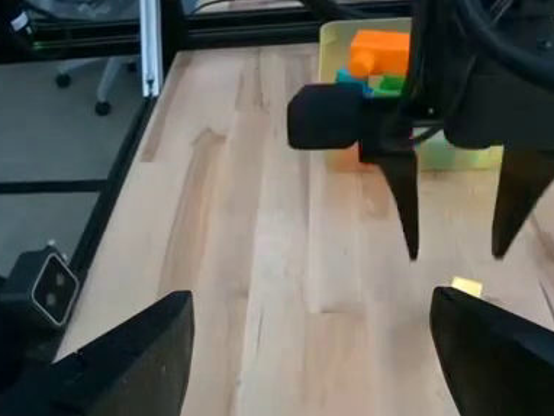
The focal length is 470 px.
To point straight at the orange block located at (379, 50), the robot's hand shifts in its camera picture up.
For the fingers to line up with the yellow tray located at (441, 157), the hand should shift 0.14 m to the right.
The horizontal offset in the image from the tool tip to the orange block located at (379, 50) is 0.09 m to the right.
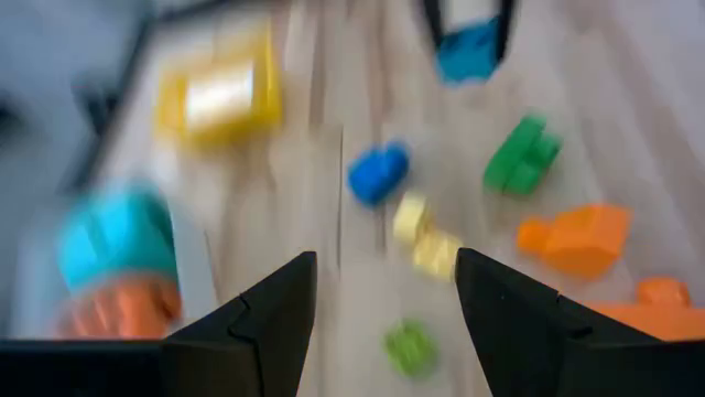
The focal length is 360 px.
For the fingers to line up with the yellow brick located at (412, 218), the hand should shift 0.03 m to the right.
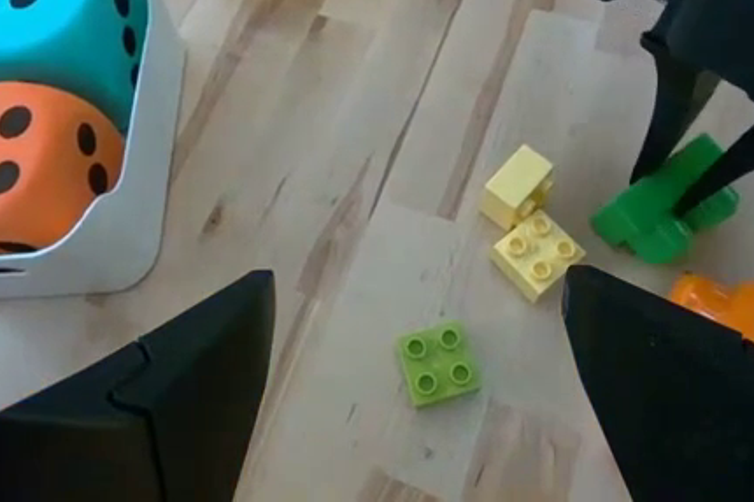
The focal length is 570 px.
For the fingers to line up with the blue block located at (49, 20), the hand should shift 0.17 m to the left.
